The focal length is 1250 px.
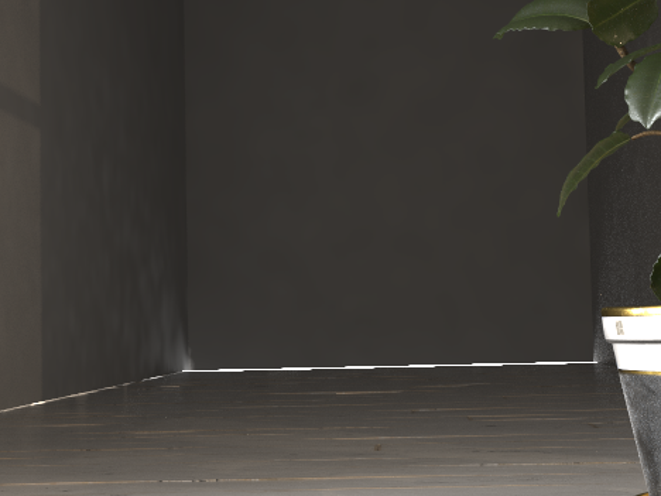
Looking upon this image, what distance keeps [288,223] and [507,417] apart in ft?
15.5

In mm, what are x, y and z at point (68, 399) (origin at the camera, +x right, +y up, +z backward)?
(-1067, -616, -5139)

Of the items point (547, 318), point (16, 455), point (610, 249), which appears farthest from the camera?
point (547, 318)

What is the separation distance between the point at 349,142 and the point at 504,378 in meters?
2.61

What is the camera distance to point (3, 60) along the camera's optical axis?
15.1ft

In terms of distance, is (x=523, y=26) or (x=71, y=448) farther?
(x=71, y=448)

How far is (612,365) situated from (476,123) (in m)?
1.89

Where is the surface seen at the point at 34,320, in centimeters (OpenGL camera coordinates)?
(-115, -28, -489)

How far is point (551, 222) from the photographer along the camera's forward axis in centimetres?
811

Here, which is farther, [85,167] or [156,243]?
[156,243]

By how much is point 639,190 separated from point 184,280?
10.3 ft

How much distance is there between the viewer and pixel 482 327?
810cm

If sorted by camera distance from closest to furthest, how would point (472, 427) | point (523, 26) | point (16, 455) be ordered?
point (523, 26) → point (16, 455) → point (472, 427)

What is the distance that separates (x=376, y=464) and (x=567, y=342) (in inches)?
227

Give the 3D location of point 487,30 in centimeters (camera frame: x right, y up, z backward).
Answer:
(104, 144, -822)

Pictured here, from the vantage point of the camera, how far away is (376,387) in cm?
548

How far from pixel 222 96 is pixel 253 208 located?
2.53 feet

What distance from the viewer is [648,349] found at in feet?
5.32

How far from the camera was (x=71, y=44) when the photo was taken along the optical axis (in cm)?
552

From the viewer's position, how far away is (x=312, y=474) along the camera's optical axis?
235 centimetres

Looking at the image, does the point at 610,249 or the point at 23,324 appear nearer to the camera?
the point at 23,324

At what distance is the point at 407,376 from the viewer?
6531mm

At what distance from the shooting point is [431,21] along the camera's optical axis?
8.24m
